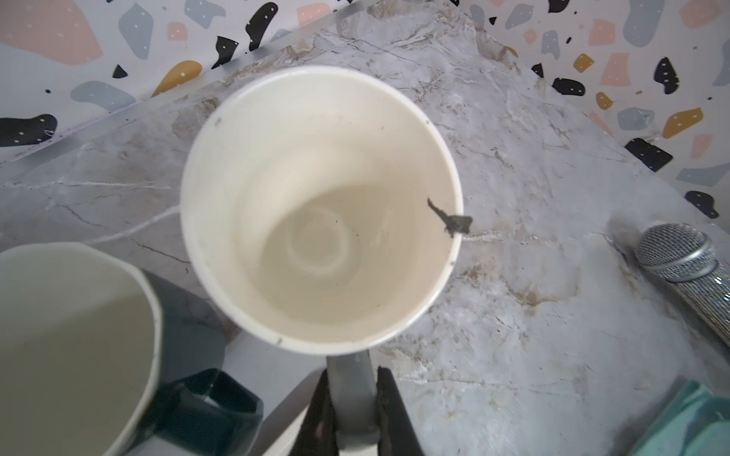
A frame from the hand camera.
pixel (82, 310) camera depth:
116 mm
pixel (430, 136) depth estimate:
81 mm
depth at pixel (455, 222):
77 mm
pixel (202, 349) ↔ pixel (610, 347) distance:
342 mm
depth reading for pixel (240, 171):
88 mm
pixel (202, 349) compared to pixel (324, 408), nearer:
pixel (324, 408)
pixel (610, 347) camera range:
244 mm
